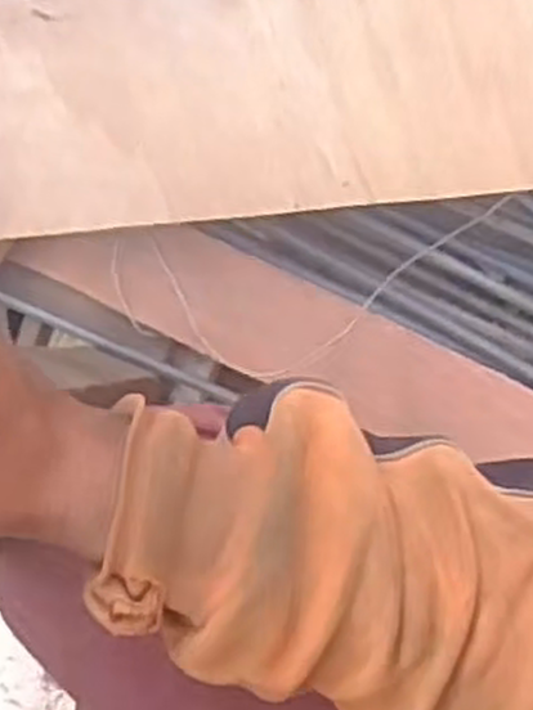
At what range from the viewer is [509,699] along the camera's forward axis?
31.1 centimetres

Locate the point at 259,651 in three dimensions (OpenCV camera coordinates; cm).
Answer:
(-0.2, 8.8, 30.7)

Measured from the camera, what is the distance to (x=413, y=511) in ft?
1.040

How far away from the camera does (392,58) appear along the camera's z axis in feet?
1.789

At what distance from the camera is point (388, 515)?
1.018ft

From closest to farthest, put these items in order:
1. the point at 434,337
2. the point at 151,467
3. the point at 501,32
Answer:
the point at 151,467, the point at 501,32, the point at 434,337

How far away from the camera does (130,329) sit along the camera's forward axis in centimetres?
67.1

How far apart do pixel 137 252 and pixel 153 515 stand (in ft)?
1.243

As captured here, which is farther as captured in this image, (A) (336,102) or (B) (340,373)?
(B) (340,373)

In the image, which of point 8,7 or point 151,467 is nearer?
point 151,467

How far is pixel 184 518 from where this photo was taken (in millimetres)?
293

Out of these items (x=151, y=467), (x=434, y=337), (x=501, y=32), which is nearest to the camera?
(x=151, y=467)

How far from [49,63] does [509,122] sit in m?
0.253

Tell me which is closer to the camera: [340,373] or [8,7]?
[8,7]

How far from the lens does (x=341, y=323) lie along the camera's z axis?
2.051 feet

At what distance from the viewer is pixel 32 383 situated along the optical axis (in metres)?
0.286

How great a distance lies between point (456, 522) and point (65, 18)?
377mm

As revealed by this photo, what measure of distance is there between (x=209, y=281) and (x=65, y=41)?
0.549ft

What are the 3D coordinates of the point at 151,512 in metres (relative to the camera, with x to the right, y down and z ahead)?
(-0.032, 0.044, 0.289)

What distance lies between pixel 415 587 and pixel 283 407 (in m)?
0.068

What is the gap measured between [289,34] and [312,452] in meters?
0.305

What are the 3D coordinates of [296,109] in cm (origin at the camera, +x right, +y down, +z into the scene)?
(1.7, -13.5, 56.3)

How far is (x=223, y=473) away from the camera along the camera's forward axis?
301mm
